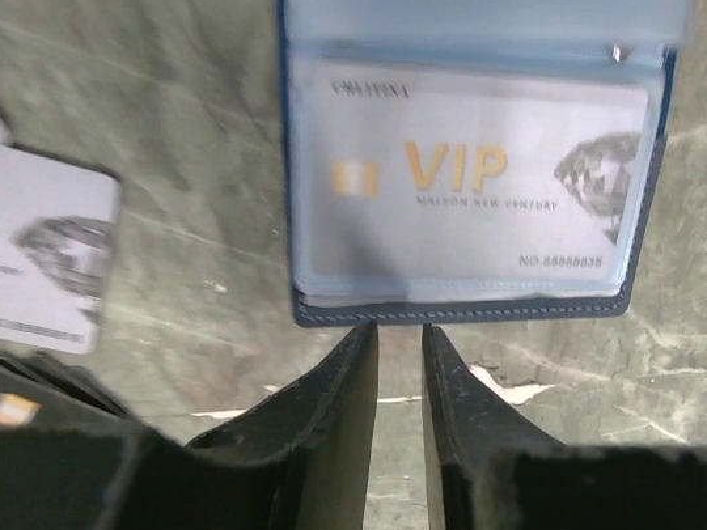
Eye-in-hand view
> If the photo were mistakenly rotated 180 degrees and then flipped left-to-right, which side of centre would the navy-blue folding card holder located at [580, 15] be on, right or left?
right
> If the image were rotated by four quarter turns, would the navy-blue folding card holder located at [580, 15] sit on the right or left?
right
